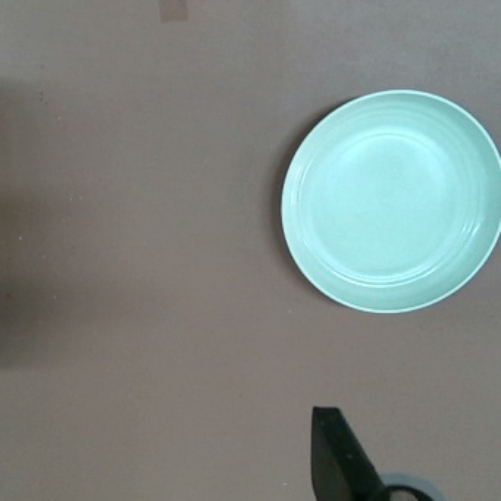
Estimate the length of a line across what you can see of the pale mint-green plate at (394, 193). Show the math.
Actual size ≈ 19.8 cm
Opposite edges: (394, 91), (394, 312)
Size in pixels = 312 − 91 = 221 px
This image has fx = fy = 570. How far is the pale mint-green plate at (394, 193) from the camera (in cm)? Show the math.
Distance from the camera = focal length × actual size ÷ size in pixels = 570 × 19.8 ÷ 221 = 51.1 cm
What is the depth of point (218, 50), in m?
0.499
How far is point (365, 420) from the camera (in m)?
0.558
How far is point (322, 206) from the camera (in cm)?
51.3
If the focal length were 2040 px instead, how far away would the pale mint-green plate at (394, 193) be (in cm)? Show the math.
Distance from the camera = focal length × actual size ÷ size in pixels = 2040 × 19.8 ÷ 221 = 182.8 cm
